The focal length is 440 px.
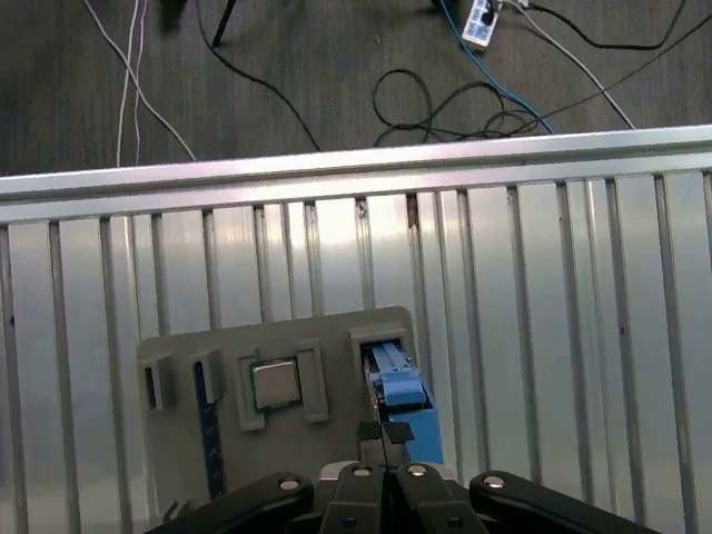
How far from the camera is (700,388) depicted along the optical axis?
349 mm

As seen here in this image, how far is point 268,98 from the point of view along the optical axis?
119.2 cm

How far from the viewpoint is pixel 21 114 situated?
1.19 m

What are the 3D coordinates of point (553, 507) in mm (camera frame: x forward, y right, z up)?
(100, 46, -54)

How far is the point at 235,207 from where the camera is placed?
1.130 feet

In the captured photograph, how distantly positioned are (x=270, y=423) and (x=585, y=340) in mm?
254

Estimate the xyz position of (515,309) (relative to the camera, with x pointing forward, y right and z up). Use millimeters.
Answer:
(347, 128, -30)

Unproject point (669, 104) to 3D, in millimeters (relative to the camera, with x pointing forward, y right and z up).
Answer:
(1224, 886, 471)

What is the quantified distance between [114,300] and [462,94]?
1.11m

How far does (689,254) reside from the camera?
35.1 centimetres

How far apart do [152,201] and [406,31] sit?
1.09 metres

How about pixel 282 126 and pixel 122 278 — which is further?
pixel 282 126

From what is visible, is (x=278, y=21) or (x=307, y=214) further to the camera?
(x=278, y=21)

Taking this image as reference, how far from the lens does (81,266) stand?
13.41 inches

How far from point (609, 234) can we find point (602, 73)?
1129mm

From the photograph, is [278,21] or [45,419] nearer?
[45,419]

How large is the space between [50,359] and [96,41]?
3.931 feet

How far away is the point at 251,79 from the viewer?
1.19m

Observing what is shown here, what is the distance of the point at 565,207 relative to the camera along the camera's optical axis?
1.162 feet

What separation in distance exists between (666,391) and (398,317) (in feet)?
0.73

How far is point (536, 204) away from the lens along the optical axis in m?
0.35
